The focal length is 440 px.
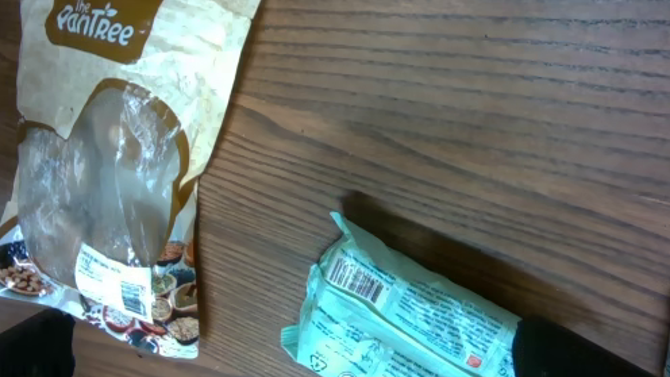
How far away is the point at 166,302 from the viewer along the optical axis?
239 millimetres

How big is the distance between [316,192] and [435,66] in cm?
8.2

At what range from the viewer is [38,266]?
0.26 metres

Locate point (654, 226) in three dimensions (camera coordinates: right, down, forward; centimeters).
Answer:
(12.4, 1.5, 18.0)

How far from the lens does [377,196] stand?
0.695ft

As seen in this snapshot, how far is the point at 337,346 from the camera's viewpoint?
0.21m

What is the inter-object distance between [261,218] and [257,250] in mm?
19

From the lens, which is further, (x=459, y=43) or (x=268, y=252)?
(x=268, y=252)

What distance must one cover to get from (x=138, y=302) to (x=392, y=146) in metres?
0.16

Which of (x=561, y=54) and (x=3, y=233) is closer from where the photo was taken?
(x=561, y=54)

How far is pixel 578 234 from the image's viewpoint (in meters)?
0.19

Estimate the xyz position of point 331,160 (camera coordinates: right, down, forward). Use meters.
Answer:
(-0.002, -0.014, 0.215)

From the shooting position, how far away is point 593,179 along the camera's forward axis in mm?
182

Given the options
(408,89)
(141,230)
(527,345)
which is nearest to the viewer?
(527,345)

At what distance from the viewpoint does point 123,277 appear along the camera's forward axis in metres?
0.23

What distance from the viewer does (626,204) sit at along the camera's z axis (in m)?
0.18

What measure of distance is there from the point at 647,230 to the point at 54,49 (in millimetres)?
288

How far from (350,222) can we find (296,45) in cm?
9.0

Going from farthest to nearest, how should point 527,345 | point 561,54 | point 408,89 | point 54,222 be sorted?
point 54,222
point 408,89
point 561,54
point 527,345

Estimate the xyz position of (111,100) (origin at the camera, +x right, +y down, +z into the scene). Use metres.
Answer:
(-0.112, -0.044, 0.210)

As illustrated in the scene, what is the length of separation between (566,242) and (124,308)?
0.23 m

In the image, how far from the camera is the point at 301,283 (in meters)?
0.24

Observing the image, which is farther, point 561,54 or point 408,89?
point 408,89
